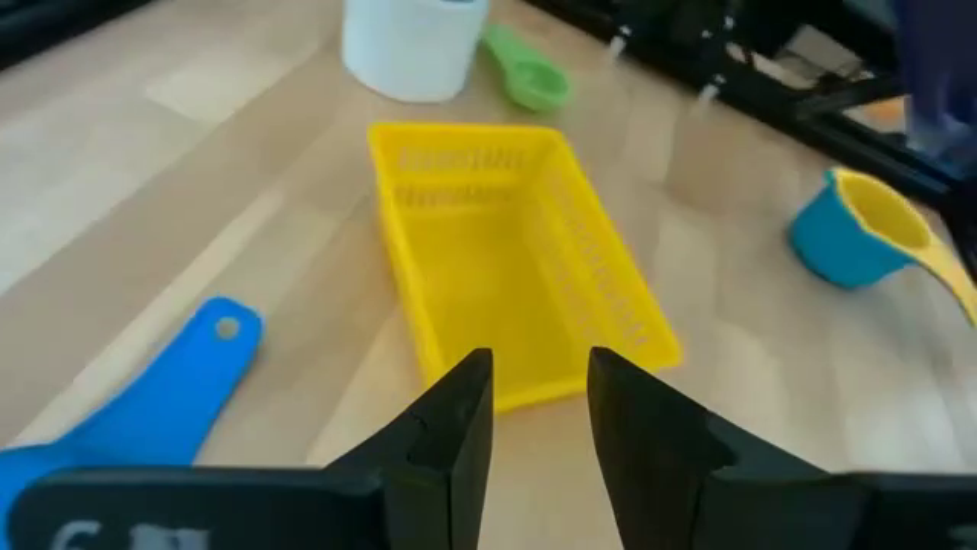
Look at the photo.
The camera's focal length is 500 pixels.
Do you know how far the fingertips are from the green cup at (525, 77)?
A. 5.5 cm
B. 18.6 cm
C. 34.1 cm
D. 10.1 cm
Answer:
C
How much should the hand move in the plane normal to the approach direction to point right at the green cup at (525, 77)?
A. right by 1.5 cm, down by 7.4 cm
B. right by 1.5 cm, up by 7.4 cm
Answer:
B
